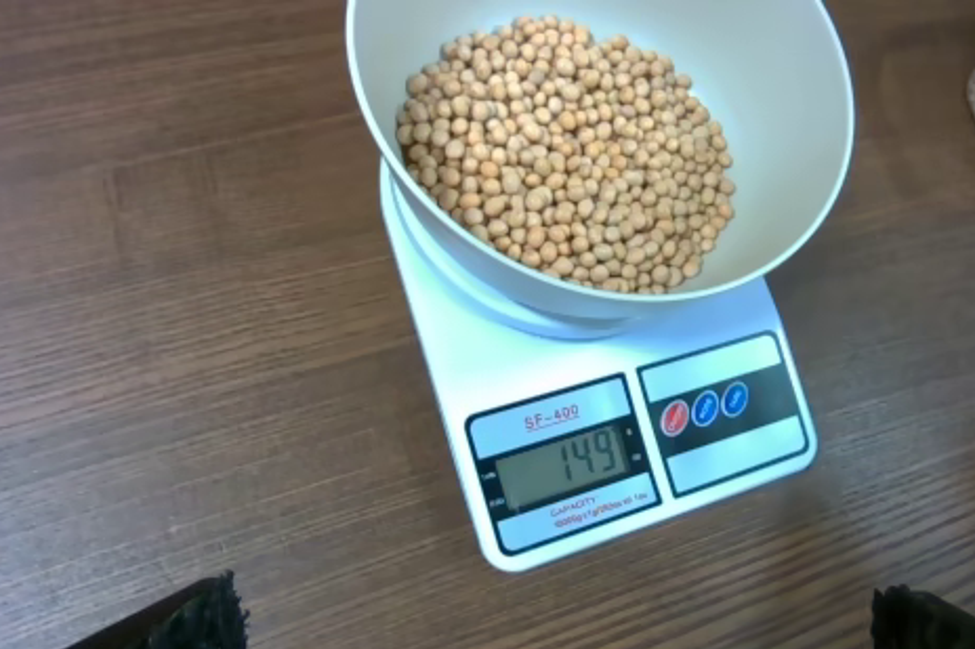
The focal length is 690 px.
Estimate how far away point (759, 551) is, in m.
0.29
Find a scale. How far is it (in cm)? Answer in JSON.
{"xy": [623, 421], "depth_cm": 27.5}
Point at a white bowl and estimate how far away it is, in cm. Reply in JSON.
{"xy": [757, 51], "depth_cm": 26.4}
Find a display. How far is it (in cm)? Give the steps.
Location: (547, 471)
Edge pixels: (503, 485), (623, 446)
Span in pixels = √((623 - 503)² + (485 - 446)²) = 126 px
Real span ≈ 5.0 cm
Distance from the camera = focal length × real span / span in pixels = 690 × 5.0 / 126 = 27.4 cm
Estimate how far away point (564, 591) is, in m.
0.27
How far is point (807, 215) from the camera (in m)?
0.22
